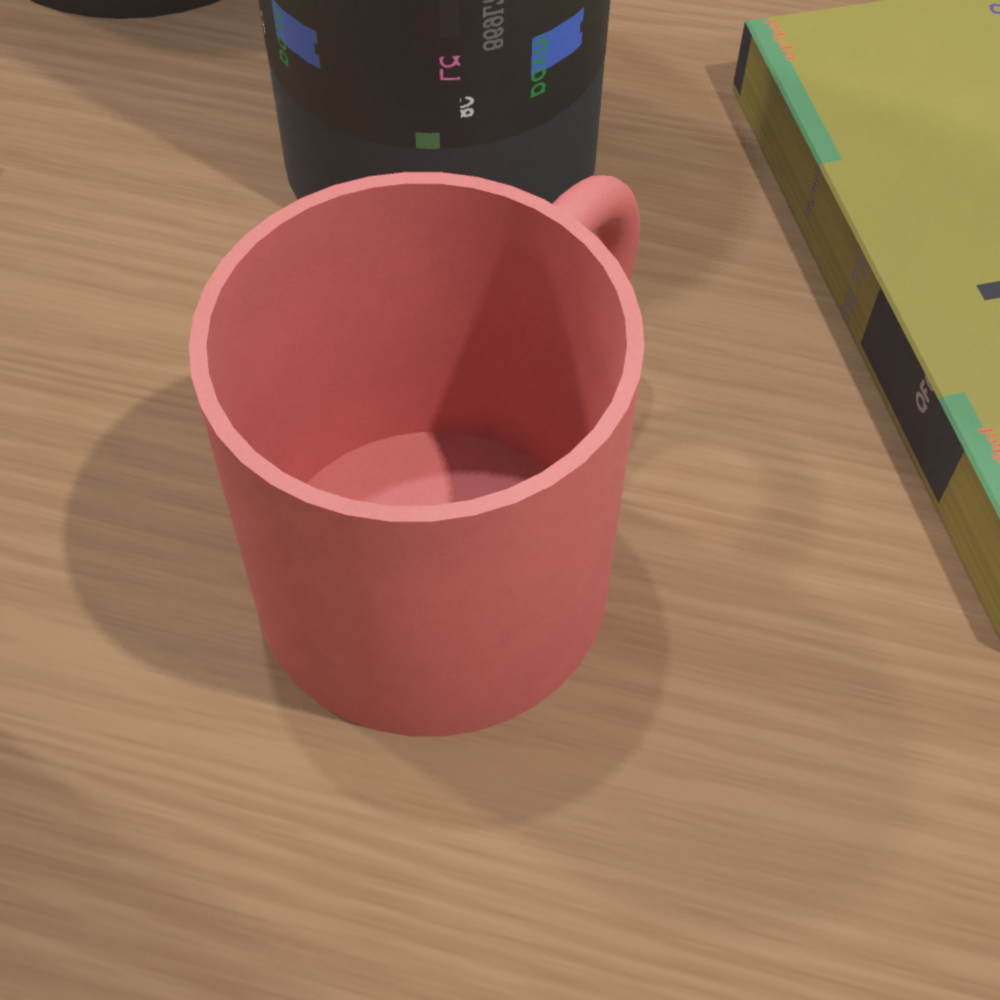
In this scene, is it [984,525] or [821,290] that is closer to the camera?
[984,525]

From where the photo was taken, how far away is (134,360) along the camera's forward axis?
1.147ft

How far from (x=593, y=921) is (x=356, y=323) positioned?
0.431 ft

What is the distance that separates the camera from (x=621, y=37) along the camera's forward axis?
1.380 ft

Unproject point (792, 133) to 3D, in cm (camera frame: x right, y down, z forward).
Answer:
(7.8, -9.7, 36.9)

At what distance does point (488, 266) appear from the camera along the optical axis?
0.926 feet

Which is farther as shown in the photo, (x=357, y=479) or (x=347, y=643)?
(x=357, y=479)

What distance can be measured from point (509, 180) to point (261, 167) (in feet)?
0.262

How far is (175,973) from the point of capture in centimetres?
26.7

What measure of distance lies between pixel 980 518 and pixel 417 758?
0.133 metres

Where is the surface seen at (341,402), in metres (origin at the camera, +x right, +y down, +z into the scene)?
(-0.036, -0.022, 0.313)

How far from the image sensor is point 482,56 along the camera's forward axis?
315mm

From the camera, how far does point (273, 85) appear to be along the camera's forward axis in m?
0.358

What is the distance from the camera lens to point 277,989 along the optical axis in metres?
0.265

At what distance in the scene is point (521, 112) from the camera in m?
0.333

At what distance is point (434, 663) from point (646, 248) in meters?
0.154

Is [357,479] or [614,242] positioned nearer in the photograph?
[614,242]

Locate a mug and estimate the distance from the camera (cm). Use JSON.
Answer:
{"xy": [426, 405], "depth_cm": 32.4}
